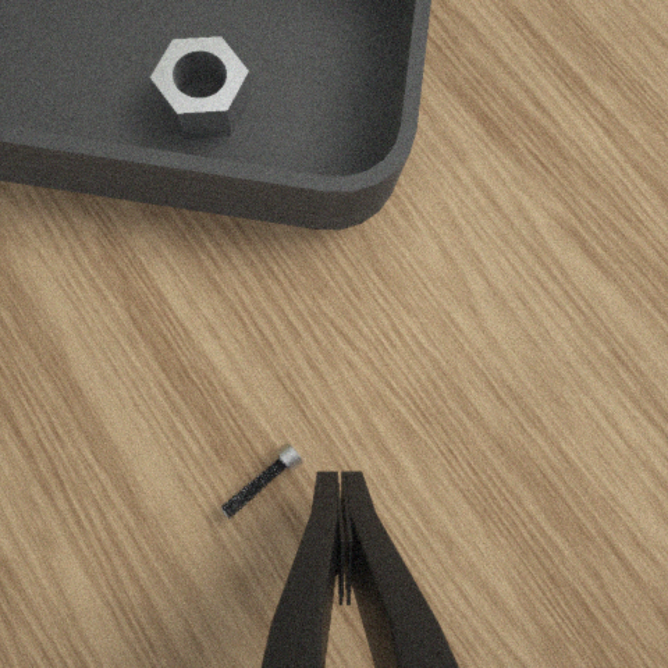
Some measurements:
In the eye-in-hand camera, how far vertically is the nut from the gripper's approach line?
Looks like 14.0cm up.
My camera shows the tray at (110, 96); should I move up or down in this frame to point straight at it?
The gripper should go up.
to reach the bolt the gripper should move how much each direction in its frame
Should be 2.6cm to the left, 0.2cm up and 0.8cm forward.
the spot at (277, 508) or the spot at (152, 480) closer to fingers
Closest is the spot at (277, 508).
Is the tray leftwards compared to the claw? Return a boolean.
true
how far left-right is the nut relative to the hand
Probably 5.6cm to the left.
How far forward along the approach axis does the nut sit relative to the gripper's fingertips?
Estimated 8.4cm.
